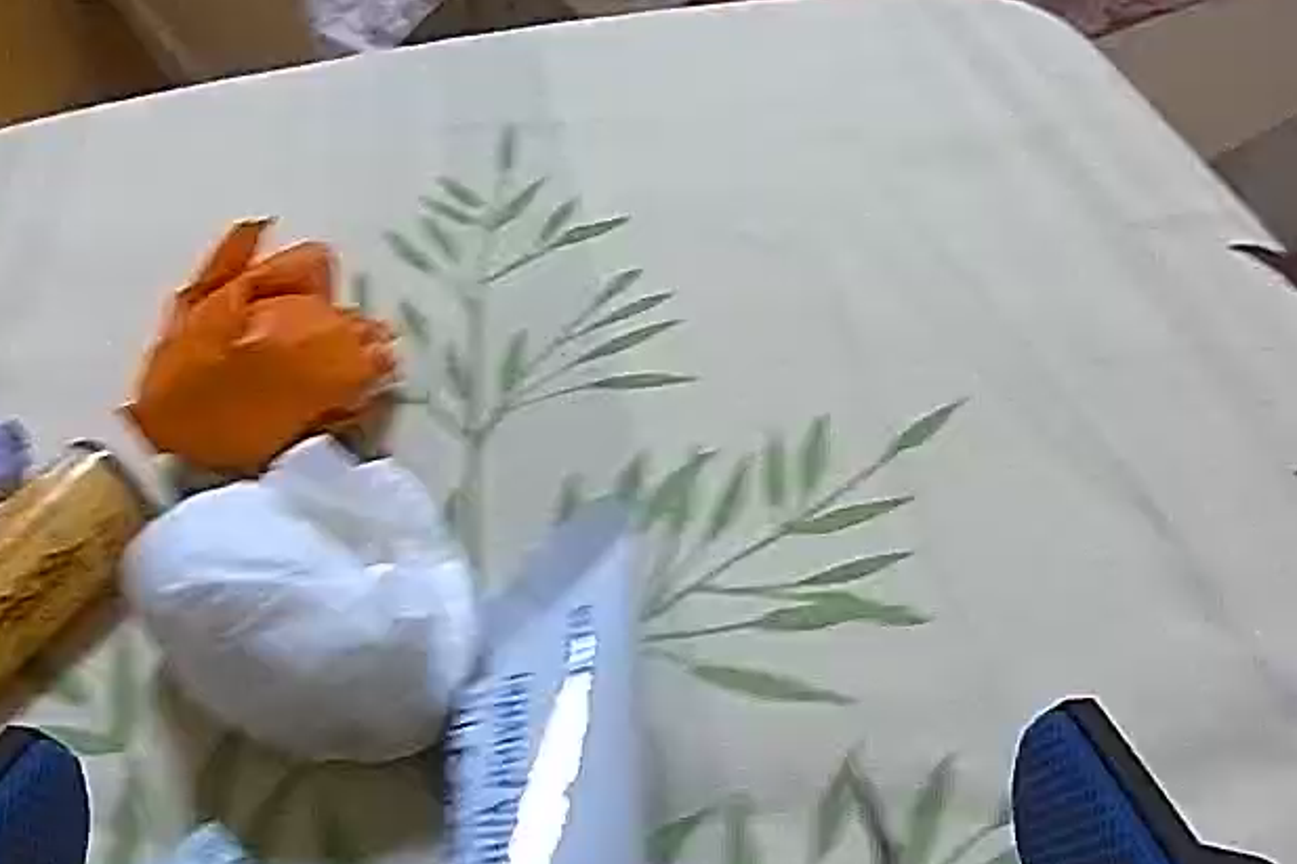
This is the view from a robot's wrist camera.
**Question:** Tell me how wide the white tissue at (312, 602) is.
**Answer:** 4.6 cm

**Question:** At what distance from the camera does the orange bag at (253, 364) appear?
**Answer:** 21.5 cm

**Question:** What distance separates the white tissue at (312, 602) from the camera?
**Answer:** 17.7 cm

